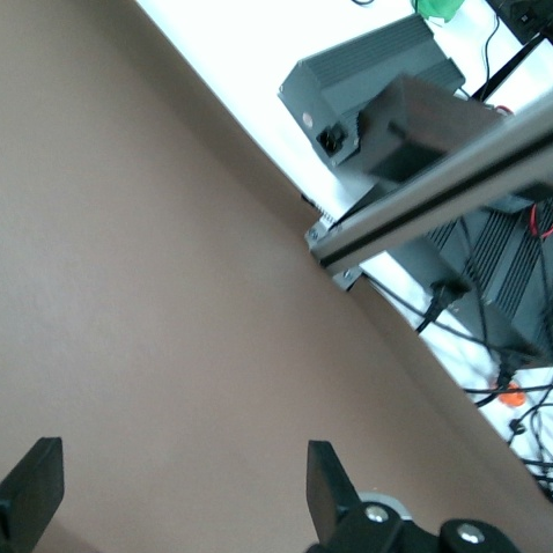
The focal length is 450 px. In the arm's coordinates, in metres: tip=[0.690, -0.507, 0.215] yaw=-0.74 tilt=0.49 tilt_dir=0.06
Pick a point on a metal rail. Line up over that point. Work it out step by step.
Metal rail: at (442, 184)
Going straight down, the gripper lands at: (109, 424)
Error right in the picture ≈ 0.207 m
Error up in the picture ≈ 0.166 m
Picture right, in the arm's axes = (cos(yaw), sin(yaw)) = (cos(-0.74), sin(-0.74)) = (0.738, -0.674)
Picture up, in the arm's axes = (-sin(yaw), cos(yaw)) = (0.674, 0.738)
Move = error right × picture right + error up × picture up = 0.207 × (0.738, -0.674) + 0.166 × (0.674, 0.738) = (0.265, -0.017) m
New position = tip + move = (0.690, -0.507) + (0.265, -0.017) = (0.955, -0.524) m
Distance to move = √(0.265² + (-0.017)²) = 0.266 m
Lined up to begin with (within 0.02 m)? 0.266 ≥ 0.02, so no
